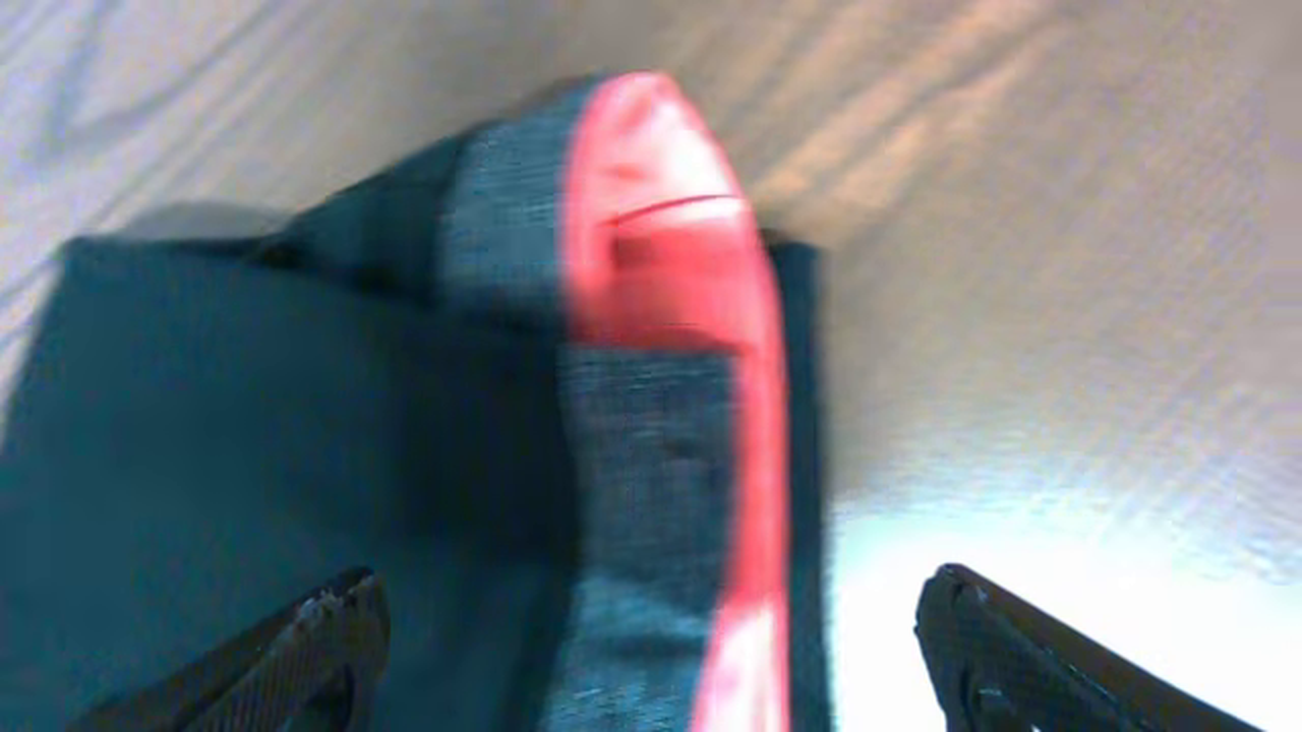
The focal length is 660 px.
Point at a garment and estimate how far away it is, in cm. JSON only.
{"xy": [440, 389], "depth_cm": 17.1}
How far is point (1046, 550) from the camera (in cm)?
17.2
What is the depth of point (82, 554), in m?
0.196
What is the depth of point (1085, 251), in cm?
17.6
